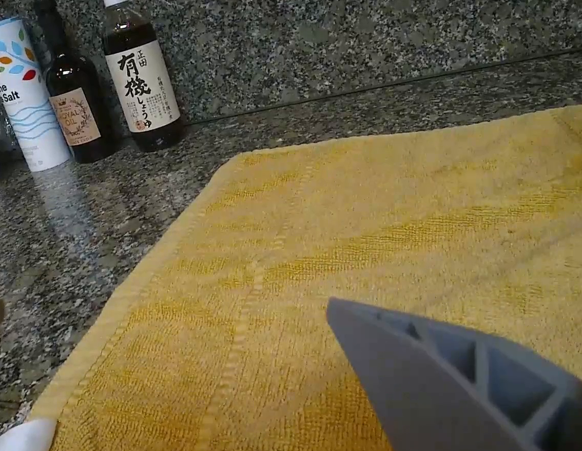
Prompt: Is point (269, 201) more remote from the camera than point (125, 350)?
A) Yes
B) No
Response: A

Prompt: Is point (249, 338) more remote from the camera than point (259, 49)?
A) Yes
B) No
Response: B

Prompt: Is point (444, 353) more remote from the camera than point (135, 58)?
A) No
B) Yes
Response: A

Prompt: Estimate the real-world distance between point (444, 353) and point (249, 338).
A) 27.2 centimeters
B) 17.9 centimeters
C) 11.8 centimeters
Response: B

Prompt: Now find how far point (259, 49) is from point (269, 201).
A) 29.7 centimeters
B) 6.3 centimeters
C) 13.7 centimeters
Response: A

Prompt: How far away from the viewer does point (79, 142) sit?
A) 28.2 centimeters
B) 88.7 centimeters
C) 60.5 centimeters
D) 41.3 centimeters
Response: C

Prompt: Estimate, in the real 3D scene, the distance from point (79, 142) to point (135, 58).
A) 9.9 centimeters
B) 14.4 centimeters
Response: B

